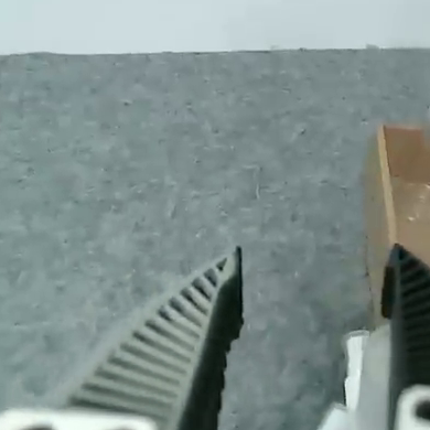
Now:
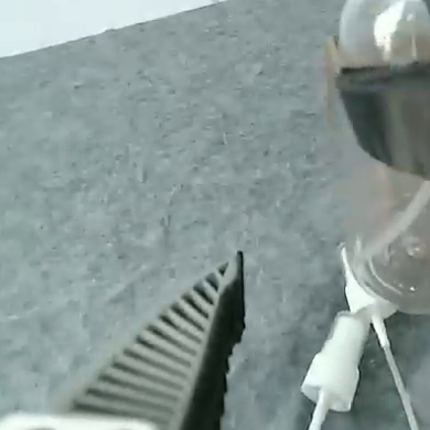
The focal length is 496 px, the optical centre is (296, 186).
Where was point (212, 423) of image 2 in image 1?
on the gripper
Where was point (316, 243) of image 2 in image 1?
[325, 321]
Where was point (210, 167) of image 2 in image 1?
[237, 218]
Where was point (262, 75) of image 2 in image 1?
[304, 136]
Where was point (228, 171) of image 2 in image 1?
[254, 227]
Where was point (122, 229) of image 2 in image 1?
[143, 262]
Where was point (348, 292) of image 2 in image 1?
[348, 382]
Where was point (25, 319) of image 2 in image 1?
[34, 332]
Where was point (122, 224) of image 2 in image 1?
[144, 257]
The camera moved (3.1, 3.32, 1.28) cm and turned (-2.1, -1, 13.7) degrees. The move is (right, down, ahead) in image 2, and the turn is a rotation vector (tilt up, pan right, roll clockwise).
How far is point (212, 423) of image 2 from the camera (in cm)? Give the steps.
Same point in image 1: it moves with the camera, so can't triangulate
Depth by eye: about 9.4 cm
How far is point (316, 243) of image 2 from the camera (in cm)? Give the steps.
Same point in image 1: (325, 321)
Lens distortion: small
Corrected for the turn = (325, 321) rotated by (2.1, 1, -13.7) degrees = (362, 290)
Parallax in y = 290 - 243 = 47 px
Pixels from centre = 290 - 186 = 104 px
Depth = (focal length * move down - pixels from centre * move ahead) / parallax = (496 * 3.32 - 104 * 1.28) / 47 = (1646.72 - 133.12) / 47 = 1513.6 / 47 = 32.2 cm
